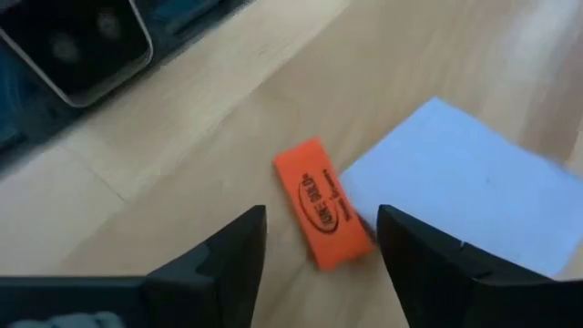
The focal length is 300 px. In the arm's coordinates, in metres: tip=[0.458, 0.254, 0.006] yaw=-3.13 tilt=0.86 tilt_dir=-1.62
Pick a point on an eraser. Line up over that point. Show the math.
Eraser: at (334, 232)
Spot straight below the gripper: (320, 218)
Error right in the image ~ 0.005 m
Error up in the image ~ -0.006 m
Image right, in the arm's axes = (cos(yaw), sin(yaw)) = (cos(-3.13), sin(-3.13)) = (-1.000, -0.012)
Image up, in the arm's axes = (-sin(yaw), cos(yaw)) = (0.012, -1.000)
Move = error right * image right + error up * image up = 0.005 * (-1.000, -0.012) + (-0.006) * (0.012, -1.000) = (-0.005, 0.006) m
Target = tip + move = (0.458, 0.254) + (-0.005, 0.006) = (0.453, 0.260) m
Length of the move = sqrt((-0.005)**2 + 0.006**2) = 0.008 m
Lined up already (within 0.02 m)? 0.008 < 0.02, so yes
